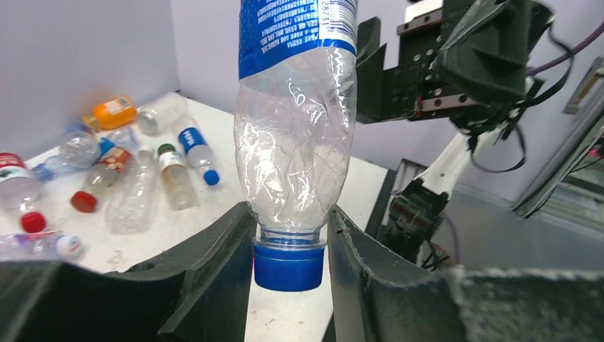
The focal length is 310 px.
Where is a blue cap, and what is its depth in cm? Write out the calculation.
Location: (288, 270)
Endpoints: (254, 266), (322, 269)
Size in pixels = sqrt((322 - 254)**2 + (269 - 266)**2) = 68 px
Real size ~ 2.7 cm
Distance = focal length * real size / size in pixels = 310 * 2.7 / 68 = 12.3 cm
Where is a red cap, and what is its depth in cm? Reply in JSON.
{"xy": [85, 202], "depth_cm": 54.3}
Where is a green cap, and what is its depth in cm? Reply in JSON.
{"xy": [167, 147], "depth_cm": 66.4}
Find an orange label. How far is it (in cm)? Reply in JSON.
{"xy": [118, 156], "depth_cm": 61.5}
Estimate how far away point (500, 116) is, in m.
0.33
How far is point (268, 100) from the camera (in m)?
0.12
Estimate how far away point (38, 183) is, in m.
0.56
